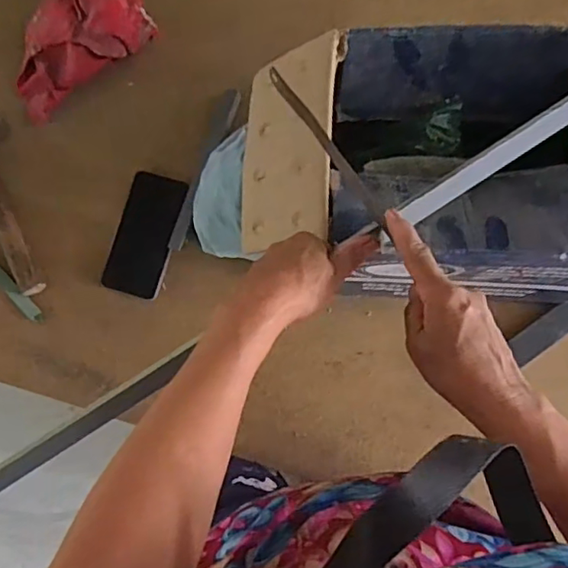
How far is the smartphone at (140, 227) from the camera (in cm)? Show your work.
Edges: (164, 177), (126, 294)
Real span across the view ≈ 15.8 cm
Apparent span = sqrt((164 - 126)^2 + (294 - 177)^2) = 123 px
Focal length ≈ 570 px
Distance from the camera = focal length * real span / apparent span = 570 * 15.8 / 123 = 73.2 cm
